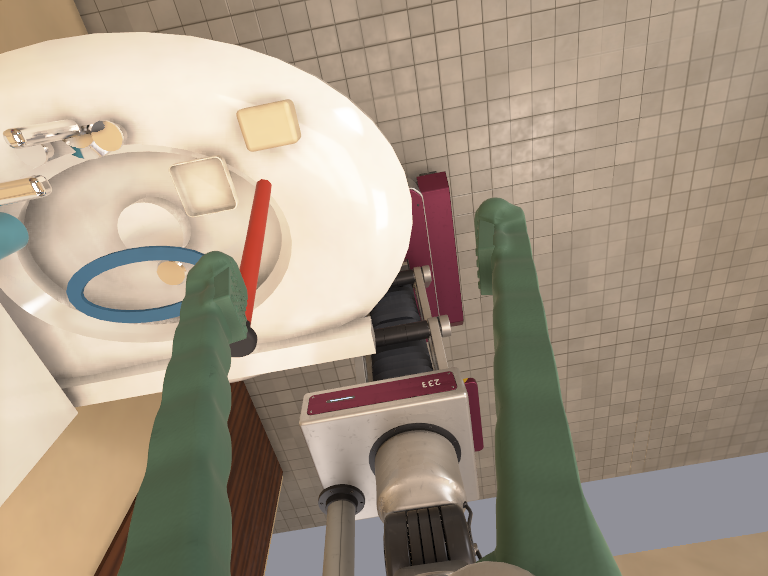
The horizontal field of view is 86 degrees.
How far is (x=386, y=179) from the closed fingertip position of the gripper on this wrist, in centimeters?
56.4

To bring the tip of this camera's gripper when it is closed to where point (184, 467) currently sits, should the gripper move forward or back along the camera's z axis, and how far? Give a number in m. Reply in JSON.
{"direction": "back", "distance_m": 0.096}

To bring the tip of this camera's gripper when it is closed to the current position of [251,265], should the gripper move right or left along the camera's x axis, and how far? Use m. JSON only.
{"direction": "left", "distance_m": 0.122}

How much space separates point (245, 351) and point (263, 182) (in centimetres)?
25.2

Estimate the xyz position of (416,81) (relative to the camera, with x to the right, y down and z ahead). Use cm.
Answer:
(11.3, -71.7, 143.1)

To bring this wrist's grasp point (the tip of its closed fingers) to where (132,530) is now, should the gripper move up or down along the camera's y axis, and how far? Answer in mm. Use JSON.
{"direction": "down", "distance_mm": 54}

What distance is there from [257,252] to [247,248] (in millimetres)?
11

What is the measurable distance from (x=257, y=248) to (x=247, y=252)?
1.3cm

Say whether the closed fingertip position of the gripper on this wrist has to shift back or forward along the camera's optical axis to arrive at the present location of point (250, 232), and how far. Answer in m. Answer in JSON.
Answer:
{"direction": "forward", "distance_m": 0.279}

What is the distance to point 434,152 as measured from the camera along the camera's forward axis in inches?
60.78

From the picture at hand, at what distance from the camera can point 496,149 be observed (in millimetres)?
1551

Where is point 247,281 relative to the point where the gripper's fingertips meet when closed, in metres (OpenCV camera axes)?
(-0.121, 0.009, 0.226)

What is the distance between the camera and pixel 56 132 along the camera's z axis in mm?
581

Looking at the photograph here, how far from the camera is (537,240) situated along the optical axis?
1.73 meters

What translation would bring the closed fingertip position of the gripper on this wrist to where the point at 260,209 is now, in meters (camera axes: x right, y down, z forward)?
(-0.133, -0.076, 0.310)

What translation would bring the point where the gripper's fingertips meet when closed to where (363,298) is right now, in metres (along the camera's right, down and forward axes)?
(-0.029, 0.036, 0.627)

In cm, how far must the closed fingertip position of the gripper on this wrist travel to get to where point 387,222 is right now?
57.0

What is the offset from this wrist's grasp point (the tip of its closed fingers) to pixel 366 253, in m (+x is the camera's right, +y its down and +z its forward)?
(-0.021, -0.048, 0.579)

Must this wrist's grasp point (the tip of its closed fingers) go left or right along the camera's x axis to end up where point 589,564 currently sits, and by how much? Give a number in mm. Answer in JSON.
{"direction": "right", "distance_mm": 36}

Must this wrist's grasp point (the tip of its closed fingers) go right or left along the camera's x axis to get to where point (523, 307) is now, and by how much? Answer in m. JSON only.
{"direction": "right", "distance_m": 0.045}
